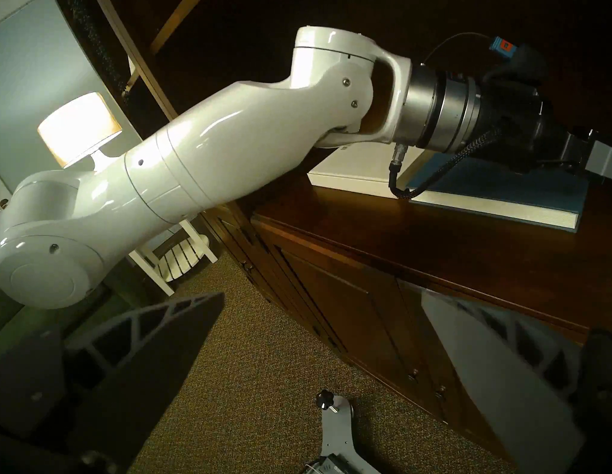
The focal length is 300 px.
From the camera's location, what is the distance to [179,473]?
1.07 metres

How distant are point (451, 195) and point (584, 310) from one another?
222 millimetres

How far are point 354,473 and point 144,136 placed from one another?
1.28 metres

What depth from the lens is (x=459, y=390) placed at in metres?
0.49

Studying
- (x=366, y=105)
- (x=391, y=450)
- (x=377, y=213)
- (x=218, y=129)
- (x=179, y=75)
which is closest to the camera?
(x=218, y=129)

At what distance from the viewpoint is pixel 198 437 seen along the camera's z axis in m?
1.17

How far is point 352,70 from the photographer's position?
209 millimetres

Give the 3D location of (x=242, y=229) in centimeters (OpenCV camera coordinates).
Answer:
(-17.1, -1.8, 78.5)

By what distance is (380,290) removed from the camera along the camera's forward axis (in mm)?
437

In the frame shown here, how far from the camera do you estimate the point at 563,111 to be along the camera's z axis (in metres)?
0.34

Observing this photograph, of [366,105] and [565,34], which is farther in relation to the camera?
[565,34]

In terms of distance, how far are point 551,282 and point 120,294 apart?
6.855ft

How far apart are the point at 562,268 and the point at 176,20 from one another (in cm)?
57.3

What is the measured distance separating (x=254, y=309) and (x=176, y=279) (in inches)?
36.93

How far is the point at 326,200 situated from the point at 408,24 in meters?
0.34

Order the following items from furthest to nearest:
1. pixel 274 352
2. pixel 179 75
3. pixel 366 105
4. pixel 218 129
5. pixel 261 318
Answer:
1. pixel 261 318
2. pixel 274 352
3. pixel 179 75
4. pixel 366 105
5. pixel 218 129

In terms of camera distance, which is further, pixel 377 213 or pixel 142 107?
pixel 142 107

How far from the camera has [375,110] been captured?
0.24 m

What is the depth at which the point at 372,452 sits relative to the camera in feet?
2.85

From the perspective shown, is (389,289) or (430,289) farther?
(389,289)

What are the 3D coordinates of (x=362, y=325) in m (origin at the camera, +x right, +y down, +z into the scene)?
(0.119, 0.191, 0.623)

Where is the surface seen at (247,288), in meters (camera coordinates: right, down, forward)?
(-0.355, 0.311, 1.773)

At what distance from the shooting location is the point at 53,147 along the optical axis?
148.6cm
